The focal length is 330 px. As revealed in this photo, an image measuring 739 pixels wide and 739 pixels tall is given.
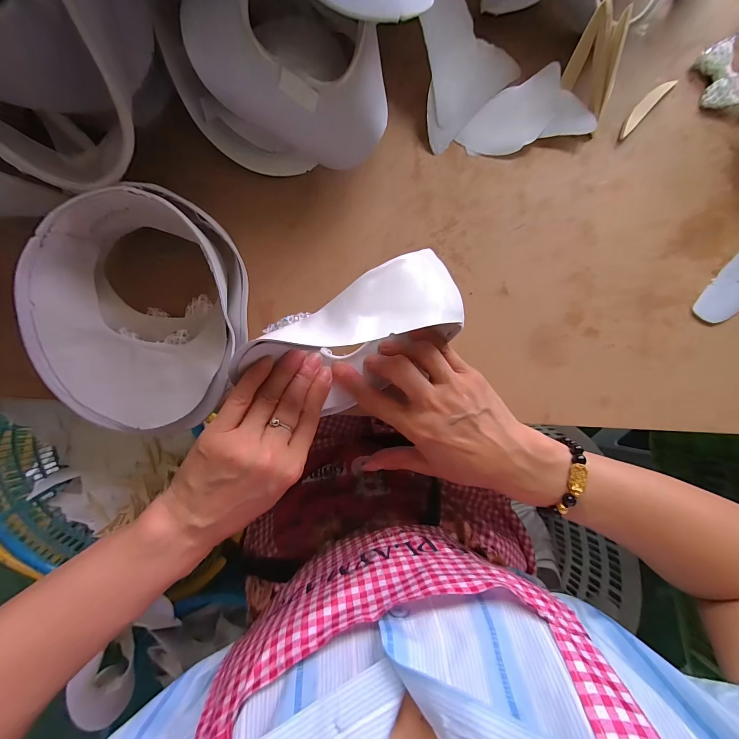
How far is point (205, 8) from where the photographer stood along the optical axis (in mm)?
197

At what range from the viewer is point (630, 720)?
14.7 cm

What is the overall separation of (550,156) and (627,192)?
77mm

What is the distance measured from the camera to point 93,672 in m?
0.646

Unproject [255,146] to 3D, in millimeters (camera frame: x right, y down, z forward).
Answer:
(-92, -180, 268)

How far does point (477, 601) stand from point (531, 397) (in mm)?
160

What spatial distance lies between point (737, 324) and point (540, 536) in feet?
2.905

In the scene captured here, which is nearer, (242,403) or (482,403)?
(242,403)

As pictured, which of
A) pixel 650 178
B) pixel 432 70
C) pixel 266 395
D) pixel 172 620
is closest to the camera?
pixel 266 395

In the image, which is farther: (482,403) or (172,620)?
(172,620)

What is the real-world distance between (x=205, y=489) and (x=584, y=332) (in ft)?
1.055

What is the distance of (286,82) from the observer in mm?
219

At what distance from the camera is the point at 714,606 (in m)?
0.233

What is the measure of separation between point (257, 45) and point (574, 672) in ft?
1.299

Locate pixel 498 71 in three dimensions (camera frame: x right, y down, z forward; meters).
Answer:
(0.113, -0.261, 0.290)

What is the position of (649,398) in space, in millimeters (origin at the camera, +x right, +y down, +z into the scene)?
(245, 26, 290)

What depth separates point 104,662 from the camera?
2.182 feet

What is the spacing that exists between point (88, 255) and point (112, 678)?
2.941ft

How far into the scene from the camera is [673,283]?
29.6cm

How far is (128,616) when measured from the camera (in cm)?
20.3

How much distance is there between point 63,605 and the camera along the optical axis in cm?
18.7

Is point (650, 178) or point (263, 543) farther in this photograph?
point (263, 543)

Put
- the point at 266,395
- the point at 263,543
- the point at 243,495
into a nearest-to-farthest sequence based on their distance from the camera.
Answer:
the point at 243,495
the point at 266,395
the point at 263,543
